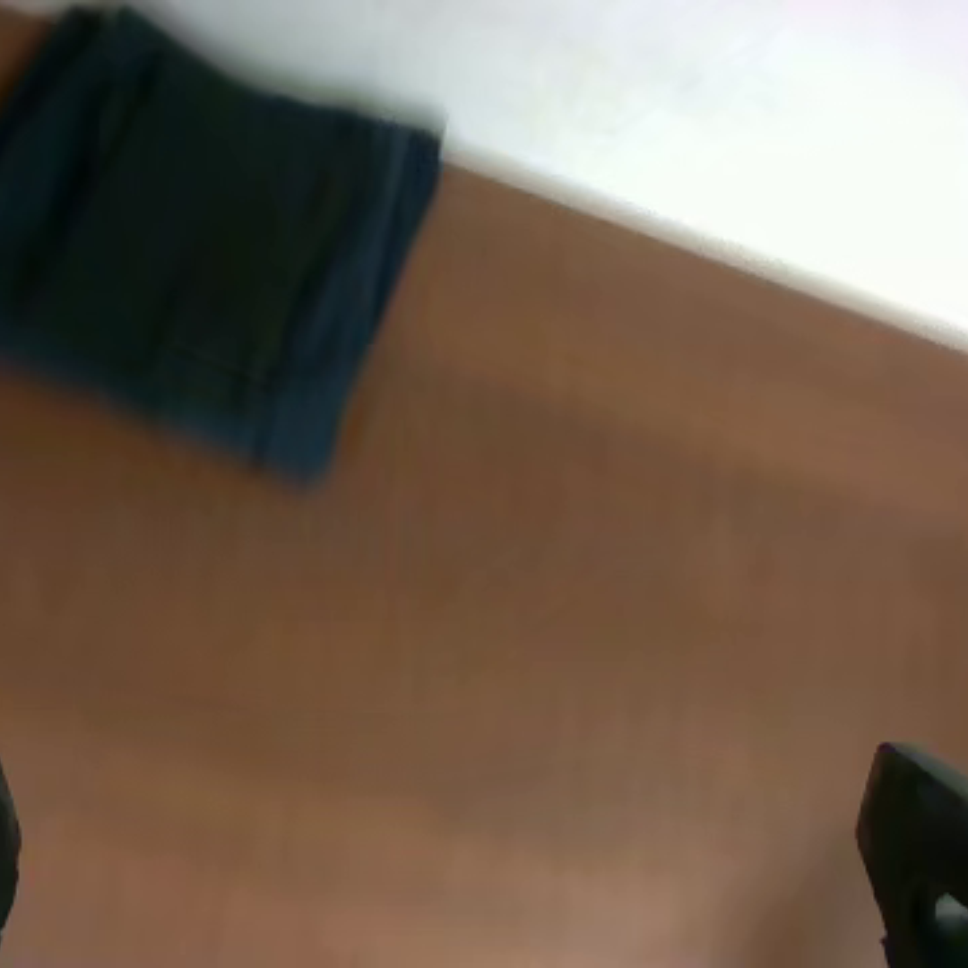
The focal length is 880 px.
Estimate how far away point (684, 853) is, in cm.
51.9
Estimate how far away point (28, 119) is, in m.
0.49
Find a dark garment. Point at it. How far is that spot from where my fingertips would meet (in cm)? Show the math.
Where the fingertips would meet: at (438, 795), depth ≈ 9.5 cm
Dark garment: at (159, 254), depth ≈ 48.1 cm
Ahead = object depth - fingertip depth = 48.1 - 9.5 = 38.6 cm
Right of the fingertips ≈ -15.8 cm
Down from the fingertips ≈ -16.2 cm
Total distance = sqrt(ahead^2 + right^2 + down^2) = sqrt(38.6^2 + (-15.8)^2 + (-16.2)^2) = 44.7 cm
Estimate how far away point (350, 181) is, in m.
0.52
